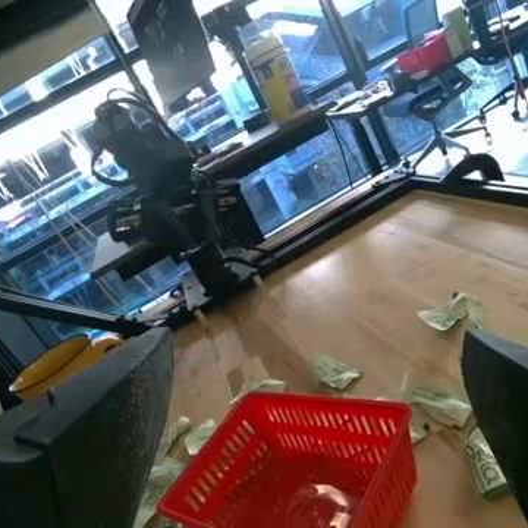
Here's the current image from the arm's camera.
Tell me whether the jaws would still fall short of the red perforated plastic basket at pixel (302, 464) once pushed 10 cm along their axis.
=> yes
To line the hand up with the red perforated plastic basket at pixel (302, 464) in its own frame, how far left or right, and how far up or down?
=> right 0.7 cm, down 21.8 cm
